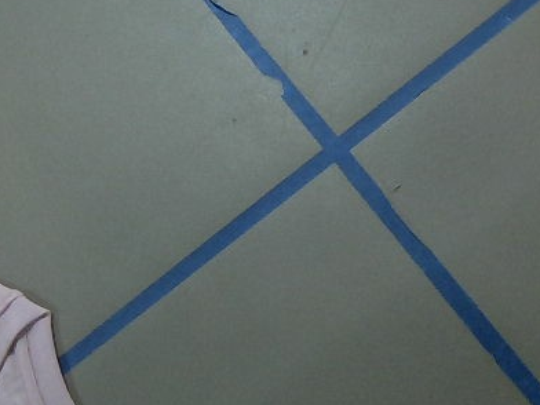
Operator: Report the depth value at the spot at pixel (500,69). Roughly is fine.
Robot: Looks like 0.33 m.
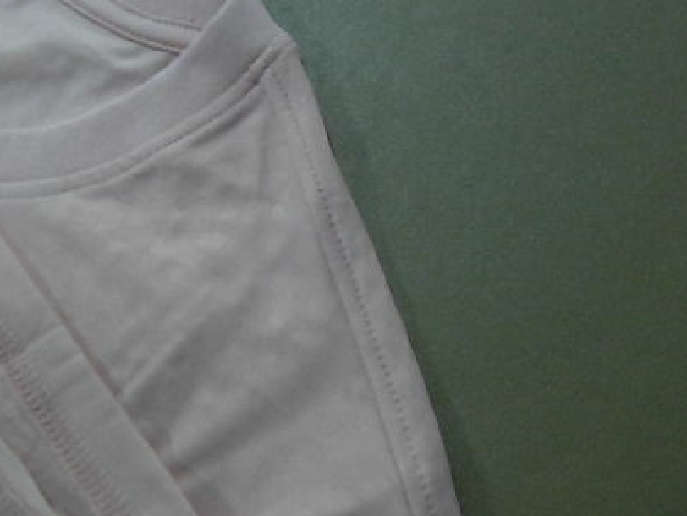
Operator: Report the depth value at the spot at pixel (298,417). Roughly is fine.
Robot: Looks like 0.19 m.
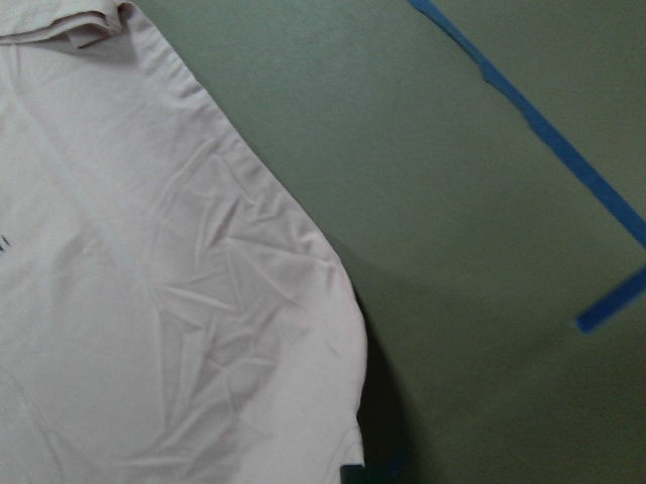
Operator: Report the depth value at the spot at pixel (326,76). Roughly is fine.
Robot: Looks like 0.31 m.
